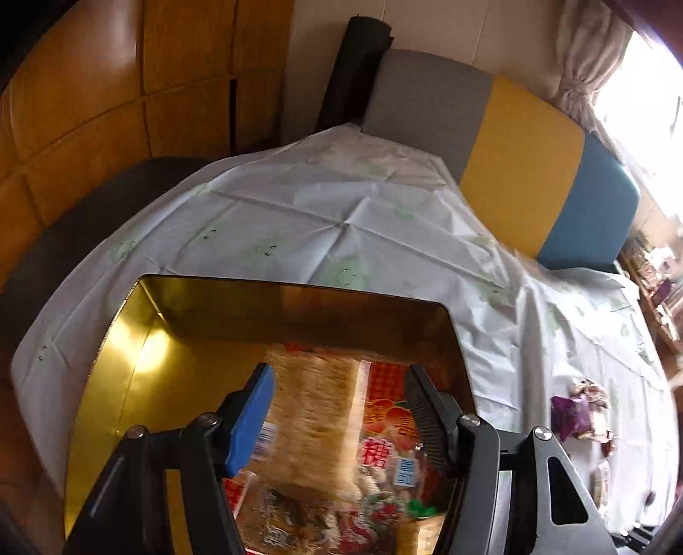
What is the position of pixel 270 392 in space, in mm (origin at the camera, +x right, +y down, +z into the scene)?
(-29, 40, 105)

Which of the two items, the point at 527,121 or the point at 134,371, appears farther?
the point at 527,121

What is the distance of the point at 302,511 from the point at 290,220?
0.310 m

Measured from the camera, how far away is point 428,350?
21.1 centimetres

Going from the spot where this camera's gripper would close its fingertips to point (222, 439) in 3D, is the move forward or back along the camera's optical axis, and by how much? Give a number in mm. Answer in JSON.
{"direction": "back", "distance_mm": 66}

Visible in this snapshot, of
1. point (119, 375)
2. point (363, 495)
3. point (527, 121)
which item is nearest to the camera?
point (363, 495)

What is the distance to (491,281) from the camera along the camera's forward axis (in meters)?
0.301

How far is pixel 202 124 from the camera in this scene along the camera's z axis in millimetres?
653

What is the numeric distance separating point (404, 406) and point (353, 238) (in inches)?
8.11

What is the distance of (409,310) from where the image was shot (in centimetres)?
20.5

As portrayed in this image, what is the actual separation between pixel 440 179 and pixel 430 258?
31.2cm

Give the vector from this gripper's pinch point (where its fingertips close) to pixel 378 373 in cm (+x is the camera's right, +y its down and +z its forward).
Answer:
(3.0, 2.1, 5.9)

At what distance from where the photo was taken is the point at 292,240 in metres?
0.301

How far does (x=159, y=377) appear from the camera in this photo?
178 mm

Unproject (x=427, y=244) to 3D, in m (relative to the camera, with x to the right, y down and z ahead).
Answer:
(0.117, -0.071, 0.331)

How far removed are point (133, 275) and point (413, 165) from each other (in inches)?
23.06

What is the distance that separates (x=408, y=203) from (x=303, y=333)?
0.283 m

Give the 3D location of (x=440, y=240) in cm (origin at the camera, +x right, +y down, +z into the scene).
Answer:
(14.3, -8.1, 34.4)

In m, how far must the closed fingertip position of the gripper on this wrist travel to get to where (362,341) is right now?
0.091

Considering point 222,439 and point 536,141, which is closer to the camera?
point 222,439

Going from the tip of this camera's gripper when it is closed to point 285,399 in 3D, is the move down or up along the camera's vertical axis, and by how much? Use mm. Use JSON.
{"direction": "down", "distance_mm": 31}

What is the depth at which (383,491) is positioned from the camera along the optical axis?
0.423 ft

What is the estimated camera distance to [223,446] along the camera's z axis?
2.46 inches

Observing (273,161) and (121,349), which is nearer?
(121,349)

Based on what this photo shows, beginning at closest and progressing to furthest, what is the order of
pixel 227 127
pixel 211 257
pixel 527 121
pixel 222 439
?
pixel 222 439 → pixel 211 257 → pixel 527 121 → pixel 227 127

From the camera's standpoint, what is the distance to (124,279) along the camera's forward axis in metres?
0.230

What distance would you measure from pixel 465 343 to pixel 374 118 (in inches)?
30.88
